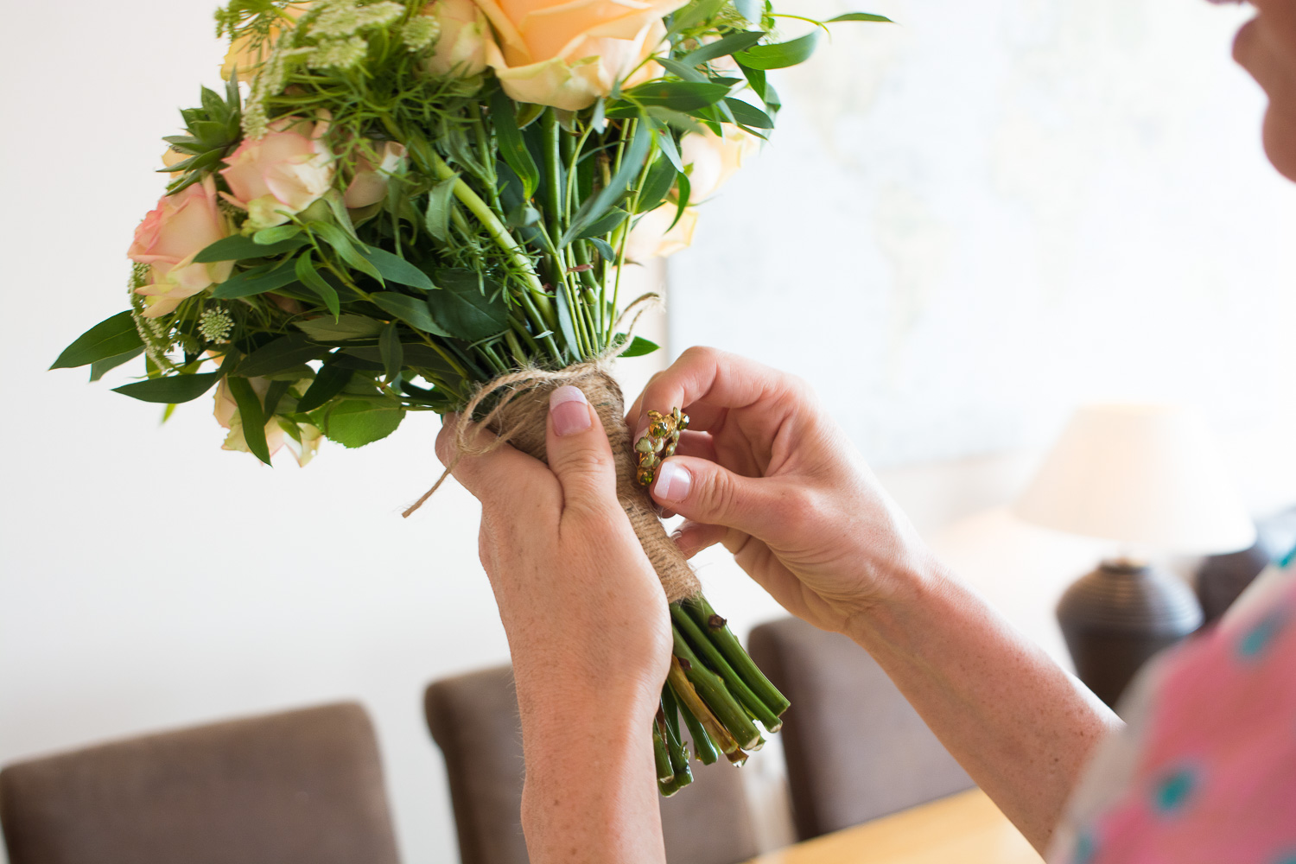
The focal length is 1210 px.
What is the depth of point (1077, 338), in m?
2.004
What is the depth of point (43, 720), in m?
1.278
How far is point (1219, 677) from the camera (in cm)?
36.1
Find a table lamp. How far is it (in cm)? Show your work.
Location: (1145, 521)
Edge pixels: (1114, 705), (1150, 404)
Size in the image = sqrt((1150 - 1114)^2 + (705 - 404)^2) = 303 px
Physical size ≈ 44.6 cm
Depth = focal length * physical size / size in the image = 1210 * 44.6 / 303 = 178.1 cm
